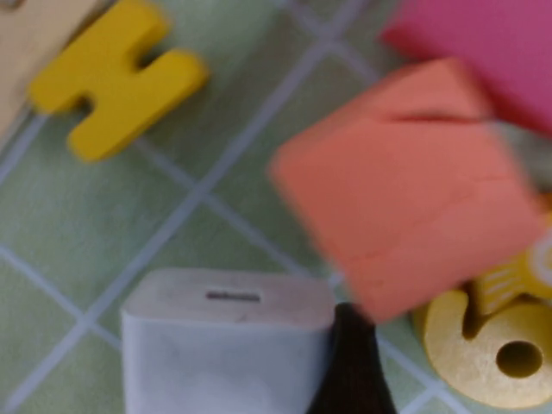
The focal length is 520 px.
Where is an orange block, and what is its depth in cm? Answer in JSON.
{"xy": [405, 181], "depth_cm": 9.0}
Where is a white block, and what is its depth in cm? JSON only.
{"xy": [225, 345], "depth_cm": 10.1}
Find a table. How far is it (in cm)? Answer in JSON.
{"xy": [103, 215], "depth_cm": 13.4}
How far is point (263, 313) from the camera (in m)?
0.105
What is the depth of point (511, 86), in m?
0.087
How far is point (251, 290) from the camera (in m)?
0.118
